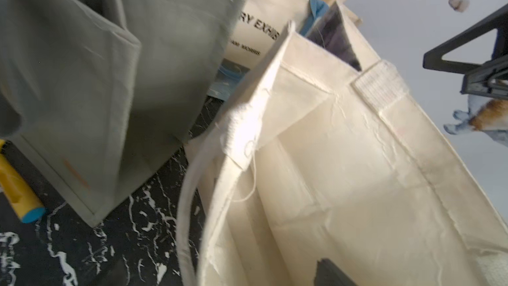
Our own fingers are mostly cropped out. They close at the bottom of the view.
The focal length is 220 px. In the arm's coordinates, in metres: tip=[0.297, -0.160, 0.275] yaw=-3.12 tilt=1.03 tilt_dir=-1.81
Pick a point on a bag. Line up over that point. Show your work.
Bag: at (358, 175)
Going straight down, the gripper lands at: (148, 275)
Offset right in the picture ~ 0.195 m
Offset up in the picture ~ 0.093 m
Picture right, in the arm's axes = (cos(yaw), sin(yaw)) = (cos(-3.12), sin(-3.12)) = (-1.000, -0.022)
Picture up, in the arm's axes = (-sin(yaw), cos(yaw)) = (0.022, -1.000)
Move = offset right * picture right + offset up * picture up = 0.195 * (-1.000, -0.022) + 0.093 * (0.022, -1.000) = (-0.193, -0.097) m
Goal = tip + move = (0.297, -0.160) + (-0.193, -0.097) = (0.104, -0.257) m
Length of the move = sqrt((-0.193)**2 + (-0.097)**2) = 0.216 m
Lined up before the move (within 0.02 m)? 0.216 >= 0.02, so no
